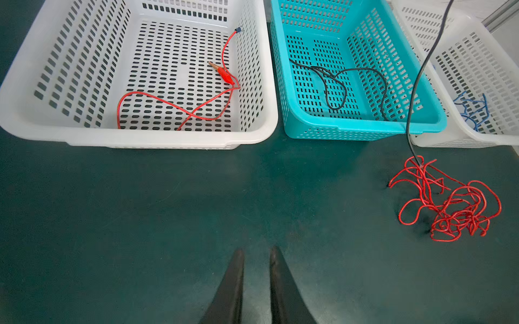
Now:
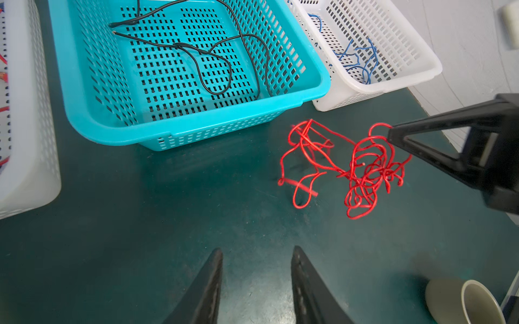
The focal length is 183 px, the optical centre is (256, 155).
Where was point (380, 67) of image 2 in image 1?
[487, 122]
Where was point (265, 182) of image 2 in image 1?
[361, 187]
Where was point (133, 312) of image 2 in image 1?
[266, 235]
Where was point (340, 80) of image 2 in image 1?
[453, 123]
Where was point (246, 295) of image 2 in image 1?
[337, 261]
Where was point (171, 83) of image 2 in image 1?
[302, 93]
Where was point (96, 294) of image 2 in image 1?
[248, 214]
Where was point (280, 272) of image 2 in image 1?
[364, 258]
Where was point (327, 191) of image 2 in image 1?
[412, 214]
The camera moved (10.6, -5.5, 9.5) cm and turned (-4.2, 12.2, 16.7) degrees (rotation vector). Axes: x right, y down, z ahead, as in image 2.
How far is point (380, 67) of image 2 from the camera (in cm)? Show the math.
Same point in image 1: (487, 122)
Lens distortion: small, but non-square pixels can throw off triangulation
Depth ≈ 40.9 cm
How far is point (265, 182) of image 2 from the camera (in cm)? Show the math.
Same point in image 1: (361, 187)
Lens distortion: small
Corrected for the turn = (361, 187) rotated by (4.2, -12.2, -16.7) degrees = (317, 148)
Parallax in x = 317 - 265 = 52 px
Pixels from centre = 317 - 256 = 61 px
Depth = (focal length × move right - pixels from centre × move ahead) / parallax = (183 × 10.6 - 61 × 9.5) / 52 = (1939.8 - 579.5) / 52 = 1360.3 / 52 = 26.2 cm
